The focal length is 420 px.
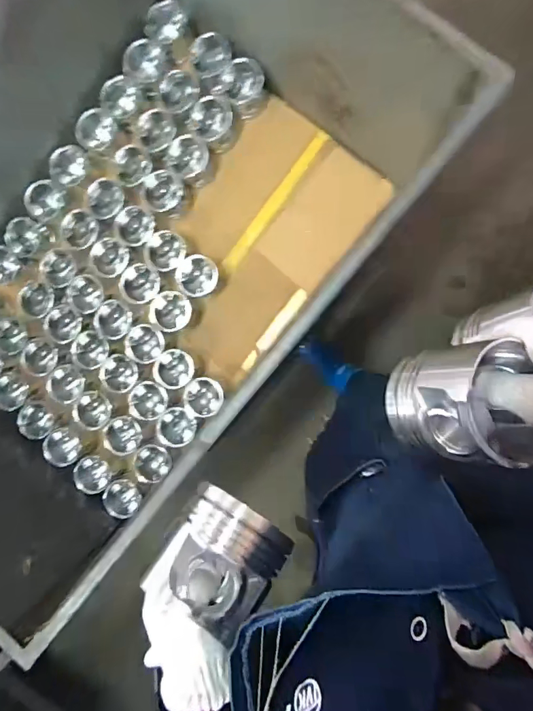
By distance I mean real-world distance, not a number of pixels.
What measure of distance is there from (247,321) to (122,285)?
0.31 meters

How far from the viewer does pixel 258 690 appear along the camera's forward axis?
26.4cm

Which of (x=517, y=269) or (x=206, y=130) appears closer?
(x=206, y=130)

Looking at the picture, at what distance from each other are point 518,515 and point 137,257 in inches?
39.36

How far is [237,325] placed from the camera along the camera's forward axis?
42.17 inches

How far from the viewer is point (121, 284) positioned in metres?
1.01

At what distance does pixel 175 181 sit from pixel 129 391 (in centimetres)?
51.9

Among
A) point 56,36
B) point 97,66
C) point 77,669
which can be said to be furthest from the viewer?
point 77,669

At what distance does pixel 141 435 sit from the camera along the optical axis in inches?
42.25

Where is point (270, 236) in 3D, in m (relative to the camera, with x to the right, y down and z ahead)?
(0.009, -0.292, 1.044)

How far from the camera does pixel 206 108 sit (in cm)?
97.5

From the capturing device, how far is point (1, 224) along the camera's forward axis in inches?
41.25

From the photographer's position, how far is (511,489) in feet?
1.23

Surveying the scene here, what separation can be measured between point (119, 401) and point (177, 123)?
0.69m

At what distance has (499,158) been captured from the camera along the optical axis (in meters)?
1.23

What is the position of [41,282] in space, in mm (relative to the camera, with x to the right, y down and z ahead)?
(-577, -188, 1090)

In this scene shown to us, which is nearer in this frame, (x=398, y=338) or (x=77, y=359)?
(x=77, y=359)

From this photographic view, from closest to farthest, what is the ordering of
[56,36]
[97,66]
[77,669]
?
1. [56,36]
2. [97,66]
3. [77,669]

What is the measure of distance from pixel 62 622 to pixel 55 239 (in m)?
0.88

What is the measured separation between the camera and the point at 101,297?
106.6cm

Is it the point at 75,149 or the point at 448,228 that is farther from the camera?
the point at 448,228

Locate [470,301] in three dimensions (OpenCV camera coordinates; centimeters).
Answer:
(64.7, -17.2, 134.9)

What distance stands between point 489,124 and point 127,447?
133.8 centimetres
